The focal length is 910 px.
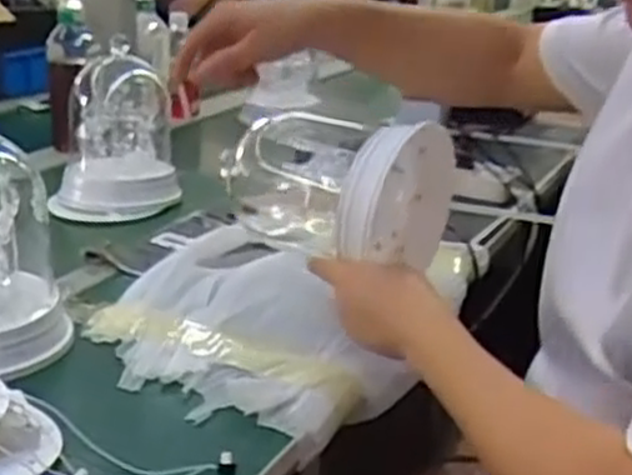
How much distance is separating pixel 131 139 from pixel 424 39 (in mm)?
436

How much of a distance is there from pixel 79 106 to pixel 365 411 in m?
0.592

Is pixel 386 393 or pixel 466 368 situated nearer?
pixel 466 368

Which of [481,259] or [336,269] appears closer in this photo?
[336,269]

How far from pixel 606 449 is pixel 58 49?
0.985 meters

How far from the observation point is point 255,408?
2.155 feet

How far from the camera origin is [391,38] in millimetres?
814

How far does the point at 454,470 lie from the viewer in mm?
839

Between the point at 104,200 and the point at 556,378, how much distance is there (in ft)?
1.781

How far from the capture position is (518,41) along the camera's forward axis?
0.836 meters

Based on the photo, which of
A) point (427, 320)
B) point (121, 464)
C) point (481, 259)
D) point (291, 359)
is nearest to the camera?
point (121, 464)

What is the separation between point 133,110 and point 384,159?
43.1cm

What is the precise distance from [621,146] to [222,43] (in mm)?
332

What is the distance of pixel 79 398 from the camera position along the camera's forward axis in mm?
670

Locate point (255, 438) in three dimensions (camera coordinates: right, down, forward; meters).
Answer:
(-0.042, 0.137, 0.629)

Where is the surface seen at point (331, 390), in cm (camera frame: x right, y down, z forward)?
(1.1, 11.2, 67.9)

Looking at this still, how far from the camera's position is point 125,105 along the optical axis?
1069mm

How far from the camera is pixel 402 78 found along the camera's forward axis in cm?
85.8

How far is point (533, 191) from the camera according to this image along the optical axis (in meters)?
1.151

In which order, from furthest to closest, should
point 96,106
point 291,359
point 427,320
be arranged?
point 96,106 > point 291,359 > point 427,320

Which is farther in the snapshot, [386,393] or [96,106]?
[96,106]

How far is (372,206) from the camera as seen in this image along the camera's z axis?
2.532ft

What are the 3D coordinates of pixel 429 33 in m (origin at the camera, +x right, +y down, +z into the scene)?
(0.101, -0.183, 0.819)
